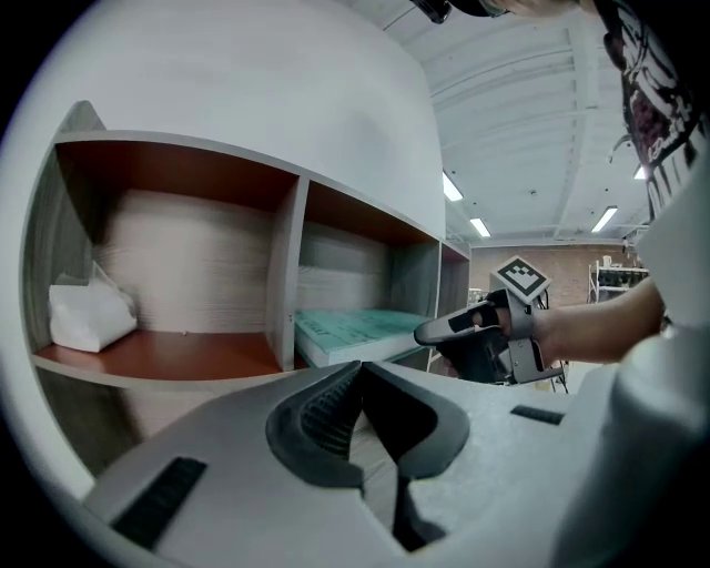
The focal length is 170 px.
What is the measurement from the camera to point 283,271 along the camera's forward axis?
16.1 centimetres

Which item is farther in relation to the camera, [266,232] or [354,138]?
[354,138]

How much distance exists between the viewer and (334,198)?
19.9 cm

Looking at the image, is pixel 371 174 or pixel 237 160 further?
pixel 371 174

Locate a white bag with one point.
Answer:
[89,316]

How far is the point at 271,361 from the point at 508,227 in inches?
211.38

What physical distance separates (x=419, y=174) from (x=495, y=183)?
9.091ft

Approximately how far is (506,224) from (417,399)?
16.785 feet

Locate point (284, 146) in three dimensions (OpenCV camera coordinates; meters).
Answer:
(-0.133, -0.247, 0.244)

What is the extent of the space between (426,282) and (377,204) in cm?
22.0

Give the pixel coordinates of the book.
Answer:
(355, 328)

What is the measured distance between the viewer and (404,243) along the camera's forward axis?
396mm

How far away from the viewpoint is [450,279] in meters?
0.548

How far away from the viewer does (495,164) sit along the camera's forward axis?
1.631 m

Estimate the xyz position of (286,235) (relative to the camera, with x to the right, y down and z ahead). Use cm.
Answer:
(-7.3, -4.7, 16.2)

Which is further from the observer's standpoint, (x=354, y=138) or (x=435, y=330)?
(x=354, y=138)

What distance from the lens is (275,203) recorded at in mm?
217

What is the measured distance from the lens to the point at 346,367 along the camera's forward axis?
0.316 ft

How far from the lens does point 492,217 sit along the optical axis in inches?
124.28
